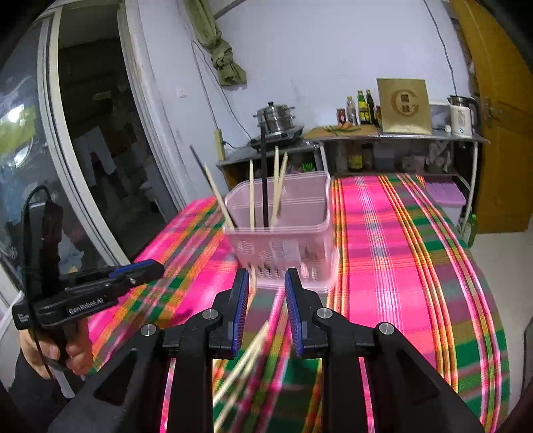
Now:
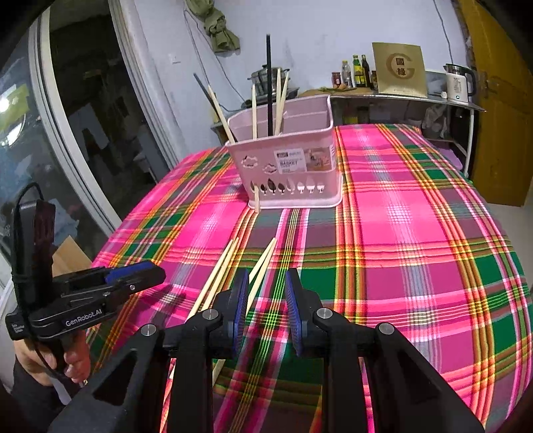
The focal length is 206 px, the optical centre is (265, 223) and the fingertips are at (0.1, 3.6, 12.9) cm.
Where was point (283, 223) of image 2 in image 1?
[277, 306]
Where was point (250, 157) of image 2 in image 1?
[246, 242]
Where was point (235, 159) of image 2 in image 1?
[232, 243]
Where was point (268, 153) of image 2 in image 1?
[264, 243]
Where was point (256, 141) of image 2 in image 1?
[252, 233]
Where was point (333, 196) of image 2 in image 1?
[327, 279]
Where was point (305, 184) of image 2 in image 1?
[300, 270]
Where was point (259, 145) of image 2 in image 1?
[255, 236]
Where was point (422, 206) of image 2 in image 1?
[414, 289]
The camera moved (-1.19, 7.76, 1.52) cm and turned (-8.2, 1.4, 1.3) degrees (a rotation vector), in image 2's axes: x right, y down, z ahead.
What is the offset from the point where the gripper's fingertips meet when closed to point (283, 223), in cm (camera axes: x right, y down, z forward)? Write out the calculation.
Same point in image 1: (277, 306)
Lens distortion: too large to triangulate
Depth: about 27.3 cm
Right of the camera = (x - centre x) * depth / focal length = (283 - 265) * 27.3 / 206 = 2.4 cm
Down from the camera = (y - centre y) * depth / focal length = (223 - 223) * 27.3 / 206 = 0.0 cm
From the fingertips = (right, down, depth) - fingertips = (2.4, 0.0, 27.3) - (0.1, 3.6, 12.9) = (2.3, -3.6, 14.4) cm
Between the fingers? no
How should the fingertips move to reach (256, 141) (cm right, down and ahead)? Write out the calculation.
Same point in image 1: (252, 233)
Lens distortion: too large to triangulate
Depth: about 24.2 cm
Right of the camera: about -1.1 cm
Down from the camera: about -10.2 cm
From the fingertips = (right, down, depth) - fingertips = (-1.1, -10.2, 24.2) - (0.1, 3.6, 12.9) = (-1.2, -13.8, 11.3) cm
Between the fingers? no
